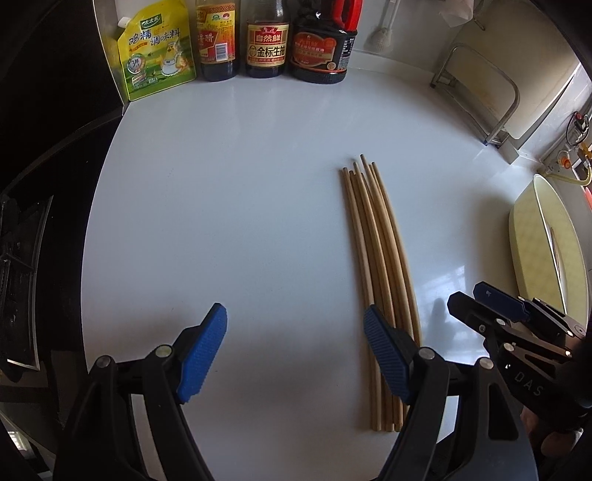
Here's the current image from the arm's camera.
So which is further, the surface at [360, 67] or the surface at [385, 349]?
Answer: the surface at [360, 67]
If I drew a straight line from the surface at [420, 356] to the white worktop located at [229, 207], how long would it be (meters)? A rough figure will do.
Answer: 0.17 m
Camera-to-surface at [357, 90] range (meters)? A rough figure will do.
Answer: 0.30 m
